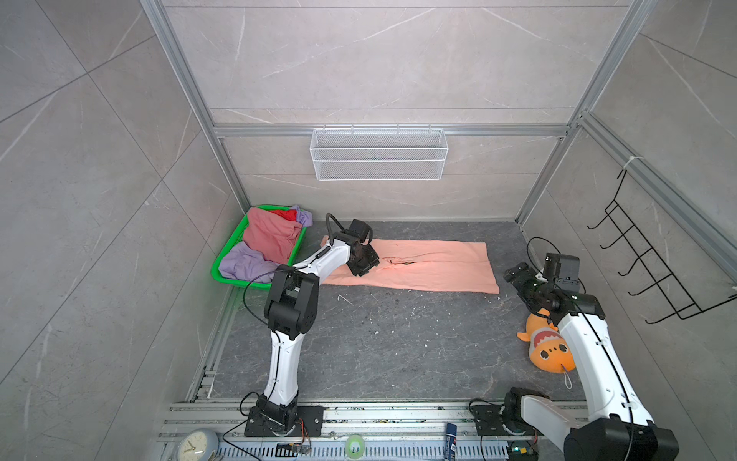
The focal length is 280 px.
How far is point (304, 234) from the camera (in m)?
1.055
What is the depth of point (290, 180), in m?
1.106
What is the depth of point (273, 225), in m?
1.052
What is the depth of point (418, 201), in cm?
118.4
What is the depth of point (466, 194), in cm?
116.8
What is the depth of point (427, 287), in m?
1.008
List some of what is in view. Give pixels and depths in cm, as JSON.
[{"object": "dusty rose t-shirt", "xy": [274, 236], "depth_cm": 107.0}, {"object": "red t-shirt", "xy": [291, 214], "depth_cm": 107.7}]
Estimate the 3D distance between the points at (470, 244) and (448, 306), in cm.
30.0
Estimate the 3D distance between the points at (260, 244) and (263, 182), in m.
0.254
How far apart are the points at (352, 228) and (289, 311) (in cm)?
33.5
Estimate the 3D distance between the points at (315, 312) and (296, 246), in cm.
47.1
